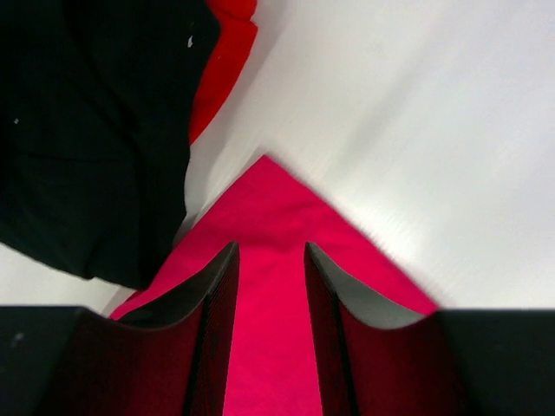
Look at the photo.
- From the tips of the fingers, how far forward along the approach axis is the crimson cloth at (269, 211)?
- Roughly 81mm.
